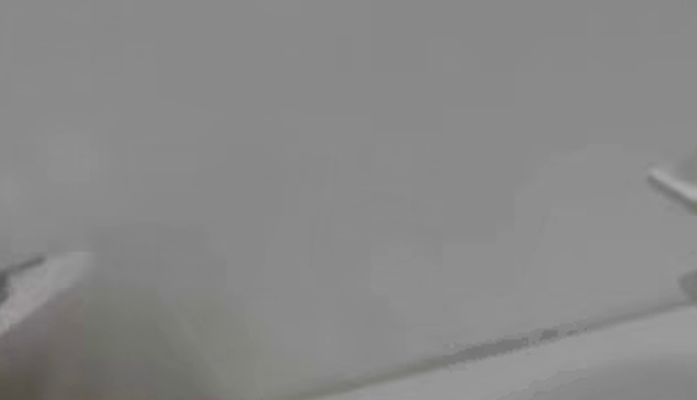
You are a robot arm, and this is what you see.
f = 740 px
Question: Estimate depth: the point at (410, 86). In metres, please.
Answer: About 0.679 metres

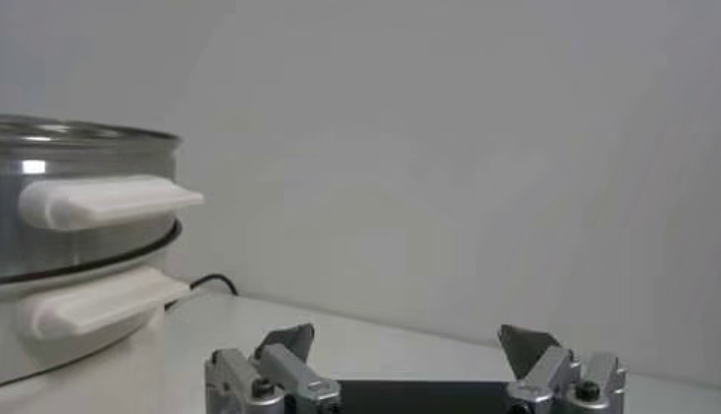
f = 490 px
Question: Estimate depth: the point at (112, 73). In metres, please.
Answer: About 0.711 metres

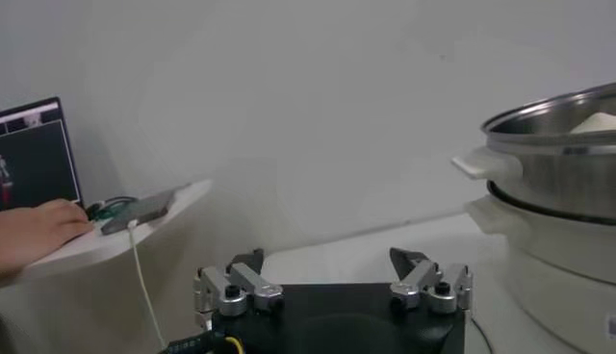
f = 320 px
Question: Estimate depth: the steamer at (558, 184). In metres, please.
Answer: About 0.260 metres

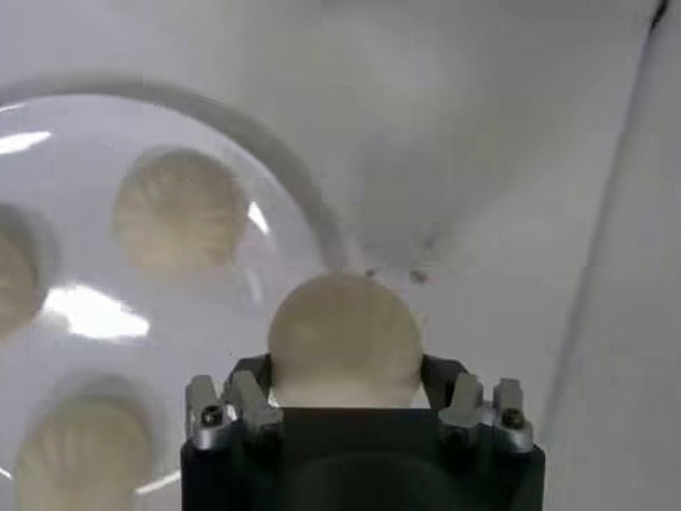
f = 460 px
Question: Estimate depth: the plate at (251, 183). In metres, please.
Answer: About 0.365 metres

